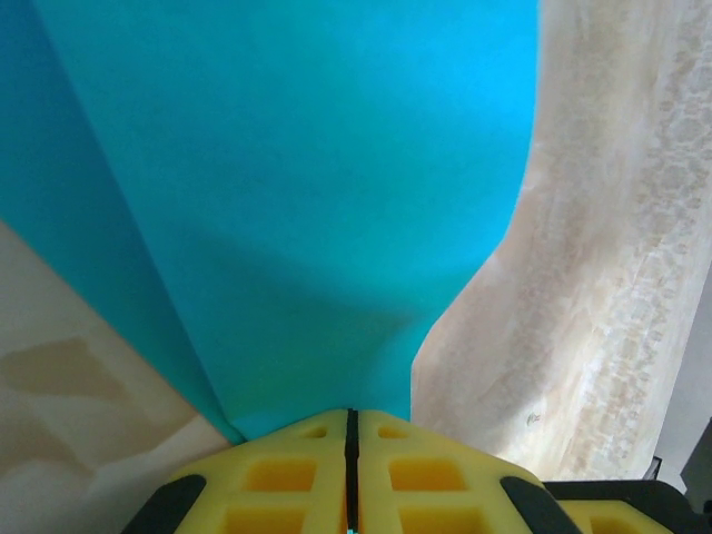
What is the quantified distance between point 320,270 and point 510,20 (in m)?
0.075

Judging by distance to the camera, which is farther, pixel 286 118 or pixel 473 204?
pixel 473 204

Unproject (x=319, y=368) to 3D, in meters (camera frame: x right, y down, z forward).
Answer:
(-0.006, 0.019, 0.085)

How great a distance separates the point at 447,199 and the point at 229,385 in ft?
0.202

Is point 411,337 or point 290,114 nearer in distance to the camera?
point 290,114

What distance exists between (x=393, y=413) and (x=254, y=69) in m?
0.081

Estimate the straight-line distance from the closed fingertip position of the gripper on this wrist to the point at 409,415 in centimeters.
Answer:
2.4

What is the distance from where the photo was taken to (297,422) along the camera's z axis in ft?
0.273

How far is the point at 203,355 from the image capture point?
0.067 meters

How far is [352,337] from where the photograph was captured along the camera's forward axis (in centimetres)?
8.9

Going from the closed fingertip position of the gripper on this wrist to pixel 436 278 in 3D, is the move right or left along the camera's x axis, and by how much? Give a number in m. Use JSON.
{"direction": "right", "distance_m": 0.020}

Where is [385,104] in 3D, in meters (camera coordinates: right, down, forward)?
(0.007, -0.031, 0.080)

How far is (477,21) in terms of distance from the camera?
9.2cm

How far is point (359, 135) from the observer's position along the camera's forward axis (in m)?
0.078

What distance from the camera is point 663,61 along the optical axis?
0.192m

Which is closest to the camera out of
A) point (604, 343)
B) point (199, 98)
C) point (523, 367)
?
point (199, 98)

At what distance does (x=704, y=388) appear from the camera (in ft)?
1.778

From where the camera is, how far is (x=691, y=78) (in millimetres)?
232

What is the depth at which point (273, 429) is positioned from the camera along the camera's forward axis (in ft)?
0.265

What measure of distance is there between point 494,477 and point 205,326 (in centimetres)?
4.8

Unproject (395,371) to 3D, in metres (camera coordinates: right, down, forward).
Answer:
(0.011, 0.024, 0.103)

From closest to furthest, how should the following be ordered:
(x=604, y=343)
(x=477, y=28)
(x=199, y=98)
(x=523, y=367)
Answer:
(x=199, y=98) < (x=477, y=28) < (x=523, y=367) < (x=604, y=343)

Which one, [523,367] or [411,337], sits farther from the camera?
[523,367]

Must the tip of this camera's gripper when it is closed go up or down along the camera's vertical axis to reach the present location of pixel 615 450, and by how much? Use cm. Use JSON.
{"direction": "down", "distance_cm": 10.4}

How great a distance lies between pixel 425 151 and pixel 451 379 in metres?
0.067

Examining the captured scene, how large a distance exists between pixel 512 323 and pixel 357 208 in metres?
0.088

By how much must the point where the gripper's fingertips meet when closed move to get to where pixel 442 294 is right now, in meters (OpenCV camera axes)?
(0.023, -0.028, 0.016)
